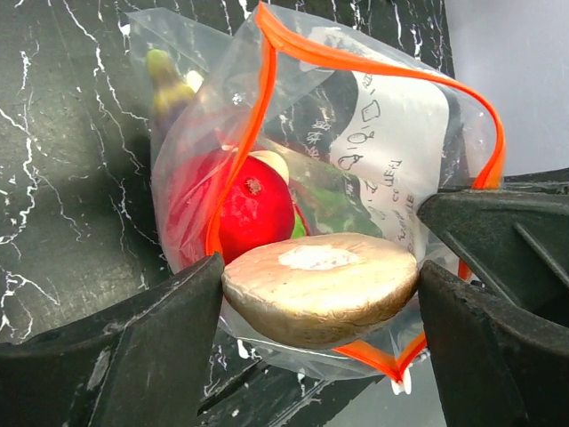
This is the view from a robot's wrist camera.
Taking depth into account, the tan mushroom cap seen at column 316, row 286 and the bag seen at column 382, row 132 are 0.064 m apart.
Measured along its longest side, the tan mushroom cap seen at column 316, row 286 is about 0.063 m.
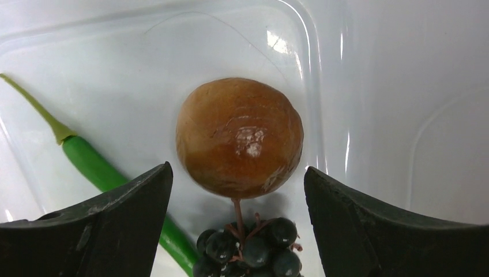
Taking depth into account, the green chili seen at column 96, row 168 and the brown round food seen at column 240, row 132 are 0.097 m apart.
